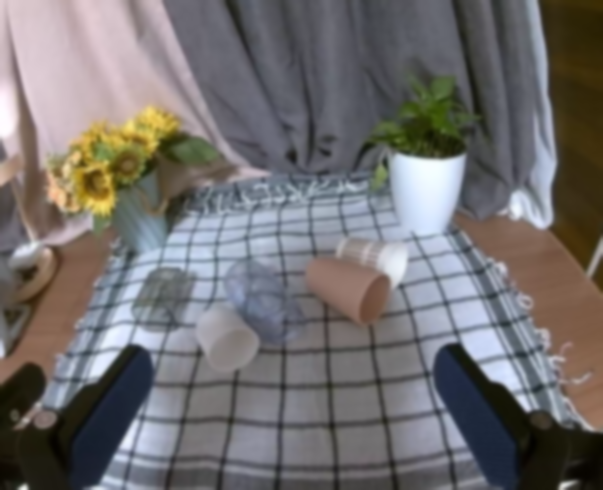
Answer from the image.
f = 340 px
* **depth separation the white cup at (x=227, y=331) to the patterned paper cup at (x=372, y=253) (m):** 0.093
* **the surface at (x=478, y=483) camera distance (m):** 0.249
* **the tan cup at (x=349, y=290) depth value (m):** 0.429
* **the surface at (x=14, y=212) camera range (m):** 0.750
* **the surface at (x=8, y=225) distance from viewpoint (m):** 0.739
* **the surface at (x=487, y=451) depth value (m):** 0.069
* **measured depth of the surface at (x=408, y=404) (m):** 0.342
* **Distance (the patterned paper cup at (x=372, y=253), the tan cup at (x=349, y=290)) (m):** 0.077
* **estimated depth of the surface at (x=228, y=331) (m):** 0.383
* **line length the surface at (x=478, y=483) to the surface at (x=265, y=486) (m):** 0.219
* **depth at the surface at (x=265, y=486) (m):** 0.282
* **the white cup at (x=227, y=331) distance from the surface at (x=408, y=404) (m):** 0.226
